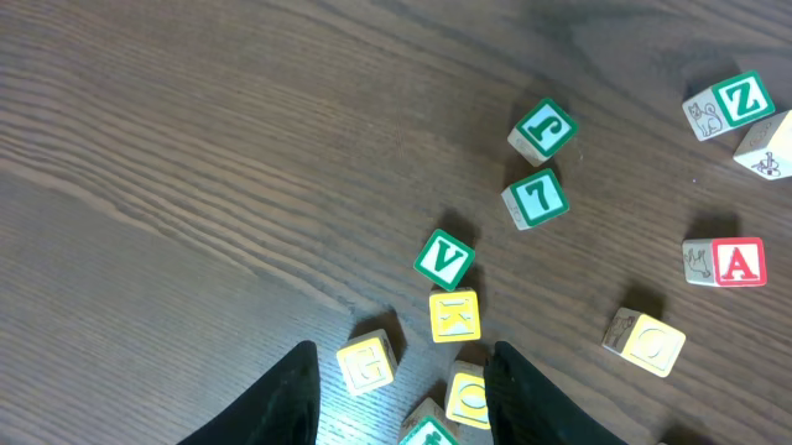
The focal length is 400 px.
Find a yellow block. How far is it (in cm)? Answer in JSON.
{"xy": [452, 304], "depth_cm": 25.5}
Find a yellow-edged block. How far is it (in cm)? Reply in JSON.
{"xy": [366, 360], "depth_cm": 25.7}
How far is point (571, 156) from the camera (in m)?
0.285
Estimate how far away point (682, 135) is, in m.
0.280
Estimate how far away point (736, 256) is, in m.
0.243
